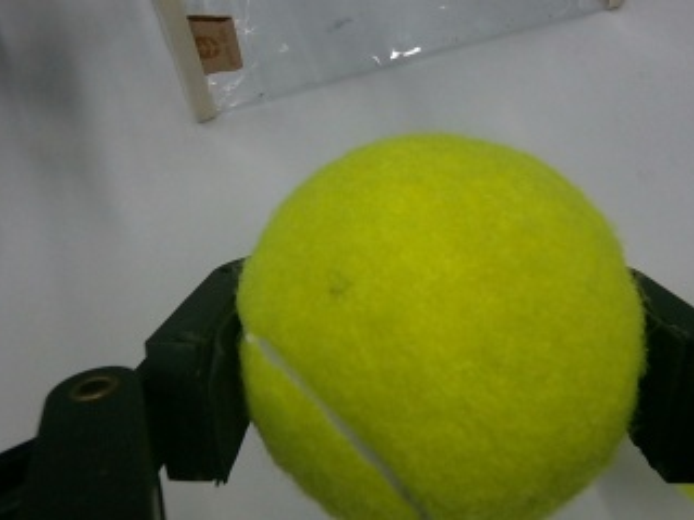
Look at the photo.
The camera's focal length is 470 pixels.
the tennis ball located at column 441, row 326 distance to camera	5.8 cm
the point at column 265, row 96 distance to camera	25.0 cm
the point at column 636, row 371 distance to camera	6.6 cm
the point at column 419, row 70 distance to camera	25.3 cm
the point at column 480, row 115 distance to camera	24.3 cm
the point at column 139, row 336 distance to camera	21.2 cm
